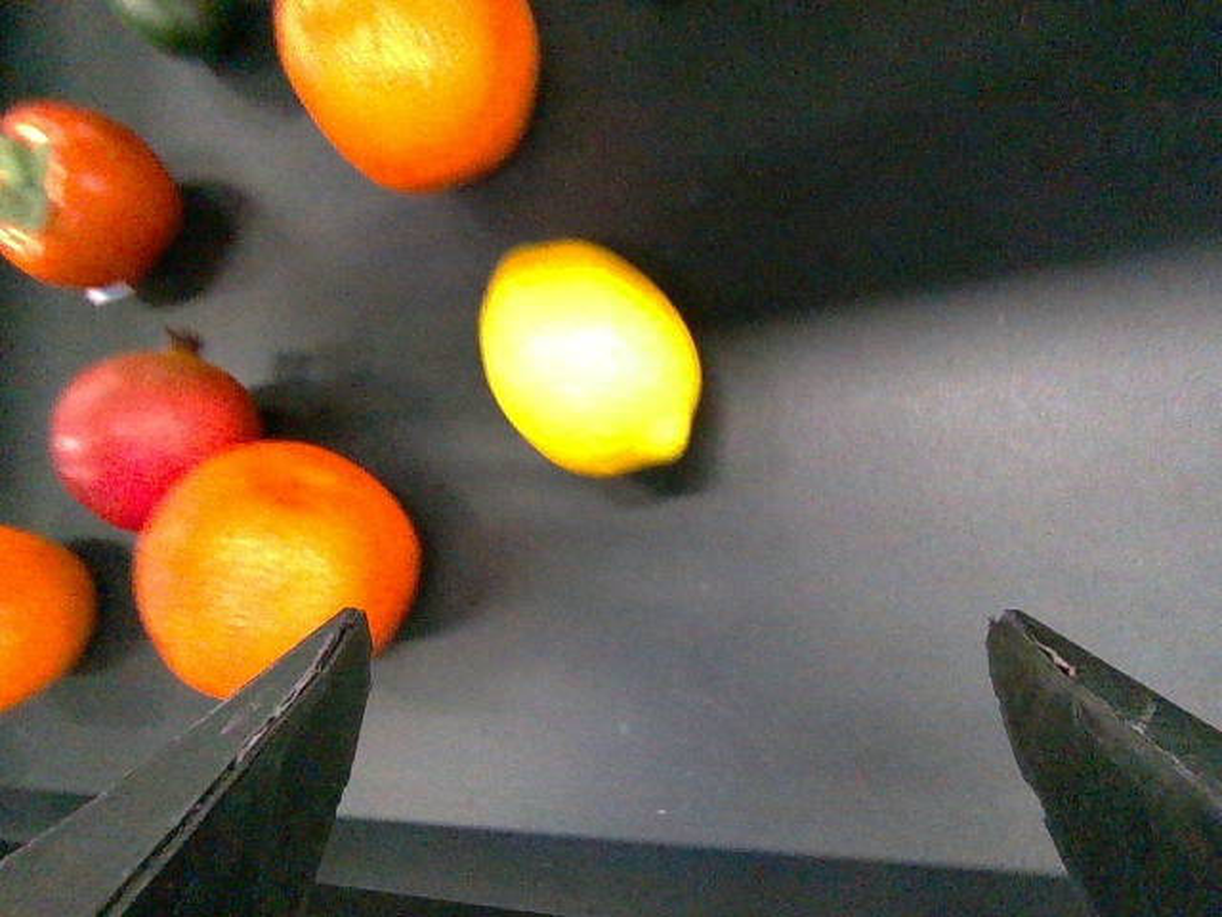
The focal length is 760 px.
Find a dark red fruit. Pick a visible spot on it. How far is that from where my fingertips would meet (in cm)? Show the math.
Where the fingertips would meet: at (671, 638), depth ≈ 10.0 cm
Dark red fruit: at (151, 430), depth ≈ 29.1 cm
Forward = object depth - fingertip depth = 29.1 - 10.0 = 19.1 cm
Right of the fingertips ≈ -18.5 cm
Down from the fingertips ≈ -3.7 cm
Straight-line distance = √(forward² + right² + down²) = √(19.1² + (-18.5)² + (-3.7)²) = 26.8 cm
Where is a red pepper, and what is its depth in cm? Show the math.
Pixel: (77, 191)
Opposite edges: (91, 111), (91, 293)
Apparent size = 293 - 111 = 182 px
Real size ≈ 8.4 cm
Distance = focal length × real size / apparent size = 760 × 8.4 / 182 = 35.1 cm
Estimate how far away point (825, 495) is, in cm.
24.5
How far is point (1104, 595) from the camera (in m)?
0.211
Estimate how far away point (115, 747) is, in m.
0.347
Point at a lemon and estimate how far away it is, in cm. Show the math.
Pixel: (589, 356)
Opposite edges: (486, 372), (694, 343)
Apparent size = √((694 - 486)² + (372 - 343)²) = 210 px
Real size ≈ 6.6 cm
Distance = focal length × real size / apparent size = 760 × 6.6 / 210 = 23.9 cm
